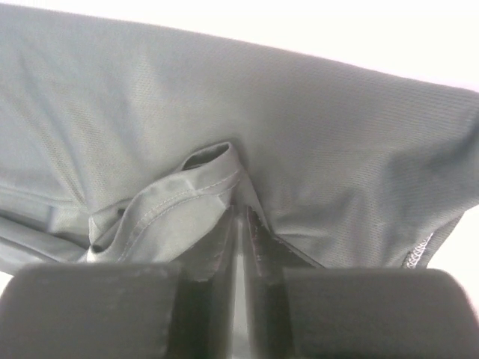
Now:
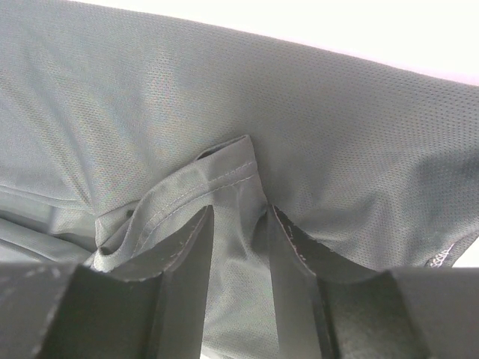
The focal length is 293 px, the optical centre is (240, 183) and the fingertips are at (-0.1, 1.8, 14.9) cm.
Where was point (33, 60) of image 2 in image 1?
[28, 66]
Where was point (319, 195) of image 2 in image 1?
[298, 192]
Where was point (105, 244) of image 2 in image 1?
[97, 242]
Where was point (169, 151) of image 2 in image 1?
[156, 151]
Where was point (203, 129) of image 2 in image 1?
[188, 130]
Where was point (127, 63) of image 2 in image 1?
[112, 68]
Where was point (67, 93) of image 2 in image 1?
[60, 98]
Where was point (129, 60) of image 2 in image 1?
[114, 66]
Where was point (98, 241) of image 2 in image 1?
[91, 238]
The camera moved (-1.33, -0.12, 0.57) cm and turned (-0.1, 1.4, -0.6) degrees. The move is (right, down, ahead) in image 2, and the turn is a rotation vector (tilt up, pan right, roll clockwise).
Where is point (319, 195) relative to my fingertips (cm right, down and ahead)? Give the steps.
In image 1: (298, 192)
Lens distortion: small
With the camera's turn undone = (298, 192) rotated by (0.1, -1.4, 0.6) degrees = (290, 192)
Shift in x = 290 - 319 = -29 px
Pixels from centre = 290 - 240 = 50 px
Depth = (focal length * move right - pixels from centre * move ahead) / shift = (293 * (-1.33) - 50 * 0.57) / (-29) = (-389.69 - 28.5) / (-29) = -418.19 / (-29) = 14.4 cm
Right of the camera = (x - centre x) * depth / focal length = (319 - 240) * 14.4 / 293 = 3.9 cm
Down from the camera = (y - centre y) * depth / focal length = (195 - 183) * 14.4 / 293 = 0.6 cm
Offset = (right, down, depth) - fingertips = (3.9, 0.6, 14.4) - (-0.1, 1.8, 14.9) = (4.0, -1.2, -0.5) cm
Between the fingers? maybe
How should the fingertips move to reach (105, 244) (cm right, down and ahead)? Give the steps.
In image 1: (97, 242)
Lens distortion: small
With the camera's turn undone = (97, 242) rotated by (0.1, -1.4, 0.6) degrees = (87, 241)
Shift in x = 87 - 105 = -18 px
Pixels from centre = 87 - 240 = -153 px
Depth = (focal length * move right - pixels from centre * move ahead) / shift = (293 * (-1.33) - (-153) * 0.57) / (-18) = (-389.69 - (-87.21)) / (-18) = -302.48 / (-18) = 16.8 cm
Right of the camera = (x - centre x) * depth / focal length = (105 - 240) * 16.8 / 293 = -7.7 cm
Down from the camera = (y - centre y) * depth / focal length = (244 - 183) * 16.8 / 293 = 3.5 cm
Offset = (right, down, depth) - fingertips = (-7.7, 3.5, 16.8) - (-0.1, 1.8, 14.9) = (-7.6, 1.7, 1.9) cm
Between the fingers? no
